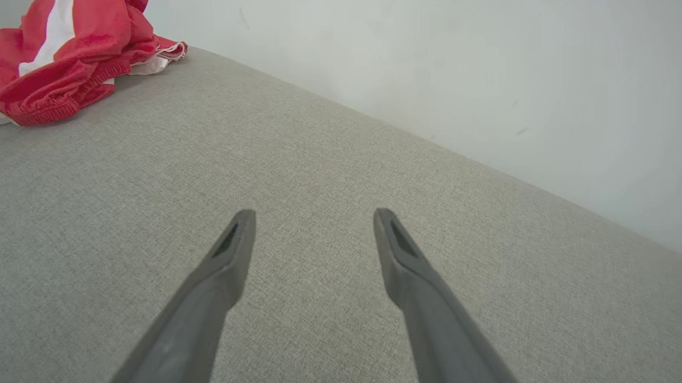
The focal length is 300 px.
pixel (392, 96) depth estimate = 0.530 m.
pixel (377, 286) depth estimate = 0.206 m.
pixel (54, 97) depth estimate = 0.259 m.
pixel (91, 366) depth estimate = 0.152 m.
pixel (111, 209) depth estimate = 0.213 m.
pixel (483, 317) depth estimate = 0.205 m.
